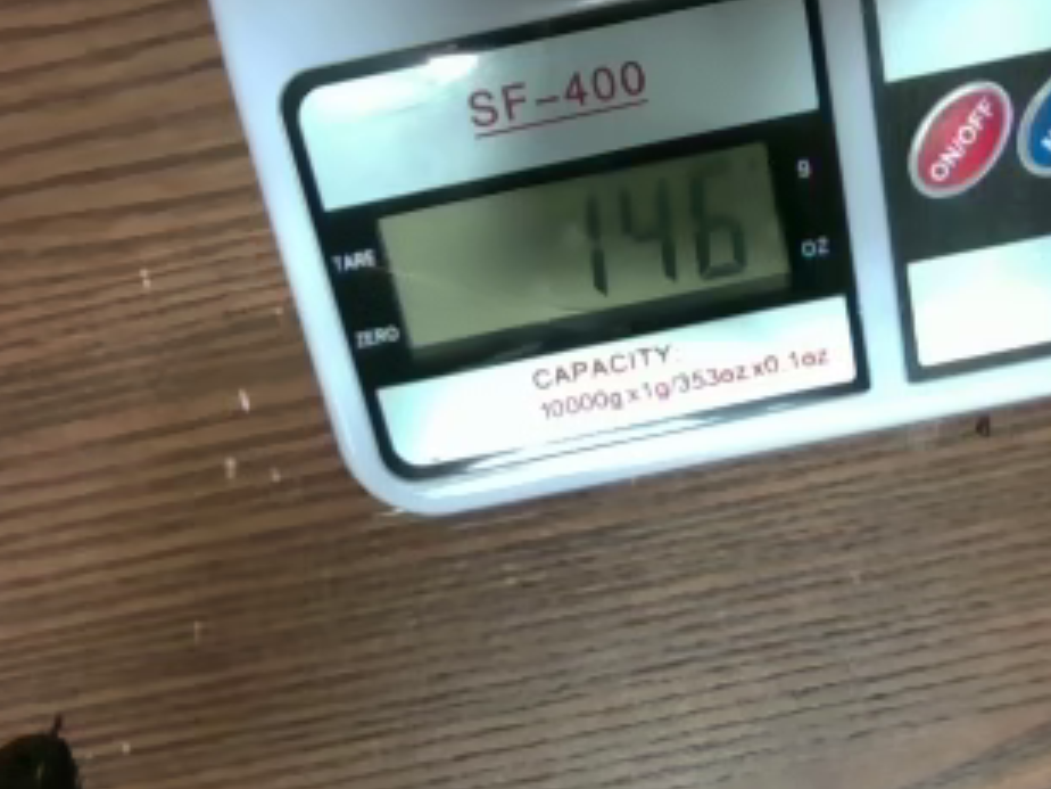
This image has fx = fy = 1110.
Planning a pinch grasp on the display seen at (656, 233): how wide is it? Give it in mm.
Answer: Approx. 18 mm.
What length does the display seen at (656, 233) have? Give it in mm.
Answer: Approx. 51 mm.
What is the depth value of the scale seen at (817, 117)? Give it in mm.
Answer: Approx. 142 mm.
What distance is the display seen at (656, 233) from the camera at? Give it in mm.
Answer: Approx. 147 mm.
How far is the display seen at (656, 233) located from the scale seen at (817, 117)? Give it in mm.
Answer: Approx. 25 mm.
